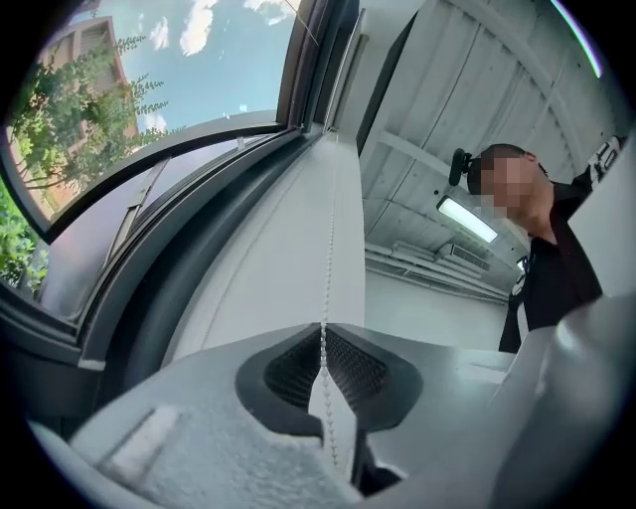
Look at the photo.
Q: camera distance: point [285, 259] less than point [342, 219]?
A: Yes.
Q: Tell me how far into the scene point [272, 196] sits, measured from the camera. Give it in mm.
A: 307 mm.
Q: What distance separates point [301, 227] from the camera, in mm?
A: 271 mm.
